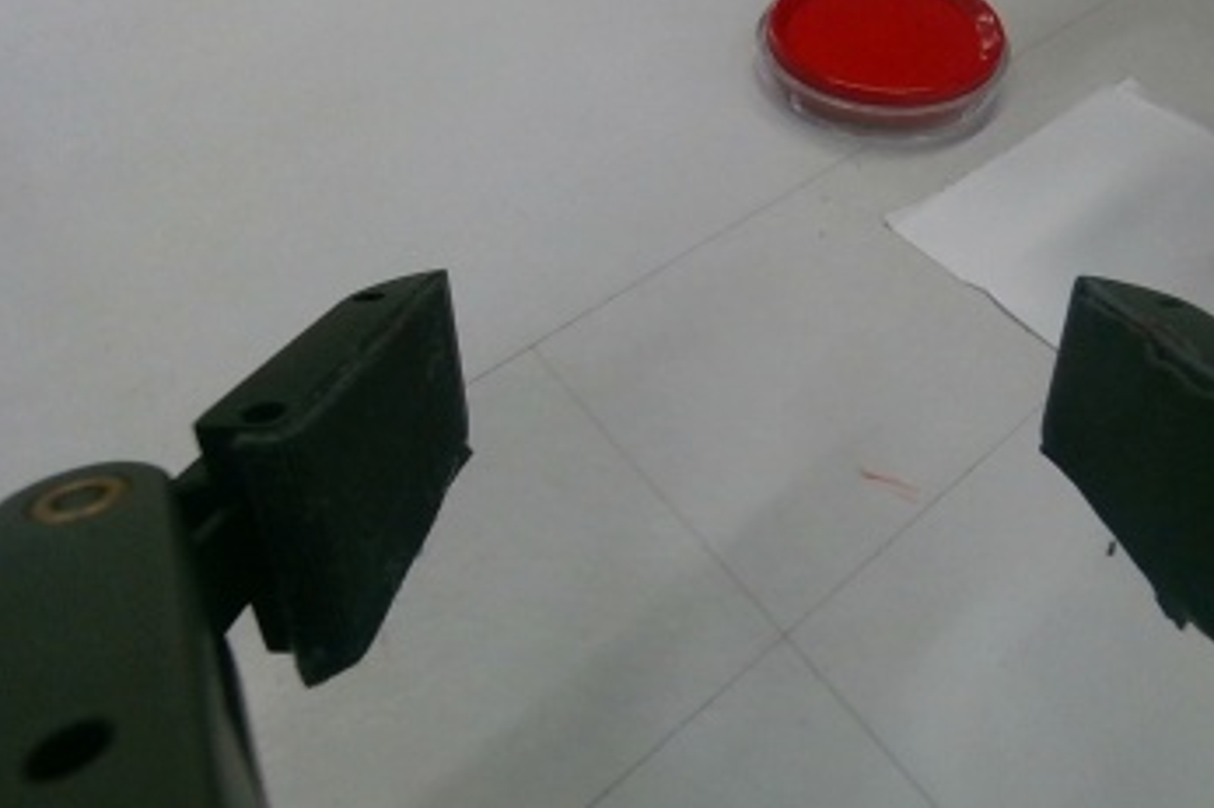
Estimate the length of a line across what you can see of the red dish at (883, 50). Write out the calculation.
True size ~ 7.6 cm
Edges: (764, 50), (1005, 50)
Apparent size = 1005 - 764 = 241 px
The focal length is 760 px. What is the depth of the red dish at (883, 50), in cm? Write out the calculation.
Distance from the camera = focal length * true size / apparent size = 760 * 7.6 / 241 = 24.0 cm
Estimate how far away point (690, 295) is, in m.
0.199
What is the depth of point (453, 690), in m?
0.143
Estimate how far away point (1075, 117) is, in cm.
24.0
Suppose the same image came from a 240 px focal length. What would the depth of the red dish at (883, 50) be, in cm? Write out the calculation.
Distance from the camera = focal length * true size / apparent size = 240 * 7.6 / 241 = 7.6 cm
